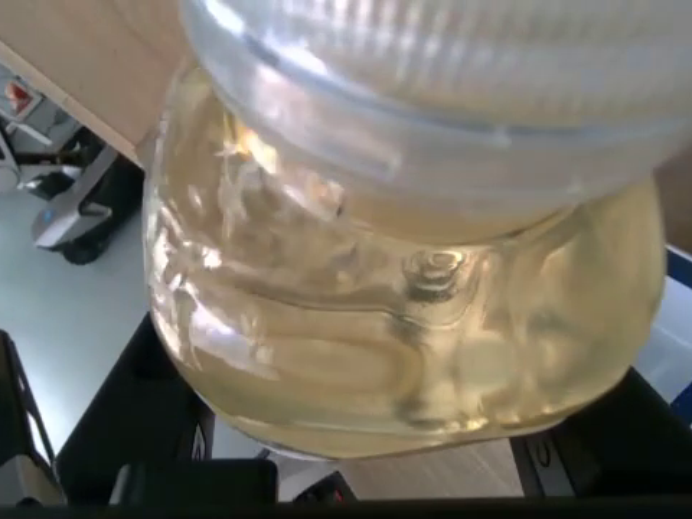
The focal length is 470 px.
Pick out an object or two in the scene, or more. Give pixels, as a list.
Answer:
- liquid-filled bottle [421, 289]

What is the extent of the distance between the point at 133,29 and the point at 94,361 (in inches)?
53.65

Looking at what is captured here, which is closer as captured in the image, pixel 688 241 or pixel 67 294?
pixel 688 241

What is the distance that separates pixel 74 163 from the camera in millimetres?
1750

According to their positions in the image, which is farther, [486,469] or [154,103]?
[154,103]

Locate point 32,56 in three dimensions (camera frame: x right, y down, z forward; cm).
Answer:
(-38.8, -25.2, 54.6)

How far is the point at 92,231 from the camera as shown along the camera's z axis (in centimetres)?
176.1

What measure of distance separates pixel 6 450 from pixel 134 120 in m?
0.456

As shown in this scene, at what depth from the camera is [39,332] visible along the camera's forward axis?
5.942 feet

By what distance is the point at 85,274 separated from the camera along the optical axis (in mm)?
1849

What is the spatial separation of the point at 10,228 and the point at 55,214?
91.0 cm

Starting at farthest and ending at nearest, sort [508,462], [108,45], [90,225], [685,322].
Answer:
1. [90,225]
2. [108,45]
3. [508,462]
4. [685,322]

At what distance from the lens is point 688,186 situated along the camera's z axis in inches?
13.51

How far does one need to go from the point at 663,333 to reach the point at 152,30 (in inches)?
25.60

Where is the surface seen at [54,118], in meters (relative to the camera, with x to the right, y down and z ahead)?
(-1.593, -0.770, 2.423)

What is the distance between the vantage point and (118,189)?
1.723 metres

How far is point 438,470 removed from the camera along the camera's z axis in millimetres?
326

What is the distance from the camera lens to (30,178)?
171.5 centimetres
